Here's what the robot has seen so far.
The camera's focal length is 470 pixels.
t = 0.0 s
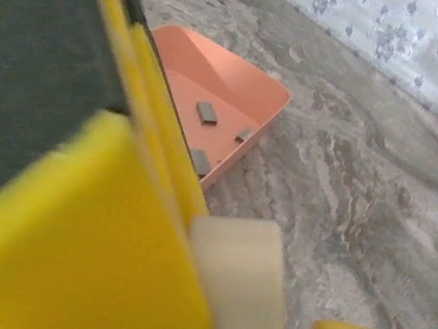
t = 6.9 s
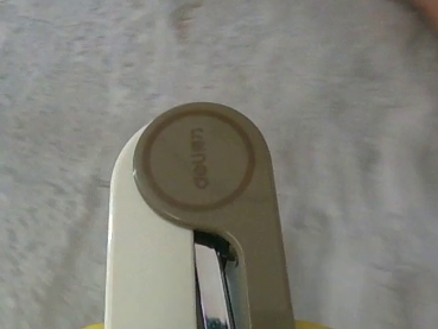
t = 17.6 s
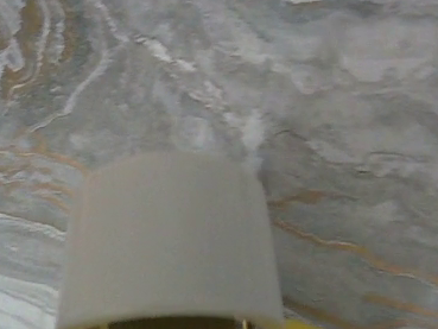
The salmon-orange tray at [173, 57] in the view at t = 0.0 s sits 0.43 m from the camera.
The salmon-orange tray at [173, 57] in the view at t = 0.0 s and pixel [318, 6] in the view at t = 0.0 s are 0.31 m apart.
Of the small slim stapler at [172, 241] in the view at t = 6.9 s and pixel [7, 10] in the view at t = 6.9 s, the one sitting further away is pixel [7, 10] in the view at t = 6.9 s.
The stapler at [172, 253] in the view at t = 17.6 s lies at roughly 0.06 m from the camera.
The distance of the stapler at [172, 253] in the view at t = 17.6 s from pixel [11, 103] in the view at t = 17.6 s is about 0.09 m.
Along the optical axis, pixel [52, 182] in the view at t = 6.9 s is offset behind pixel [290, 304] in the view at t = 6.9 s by 0.05 m.
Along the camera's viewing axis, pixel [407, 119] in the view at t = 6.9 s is 0.17 m out.
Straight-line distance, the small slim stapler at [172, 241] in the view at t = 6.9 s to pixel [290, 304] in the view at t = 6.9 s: 0.02 m.
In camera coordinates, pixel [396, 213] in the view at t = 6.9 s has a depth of 0.15 m.
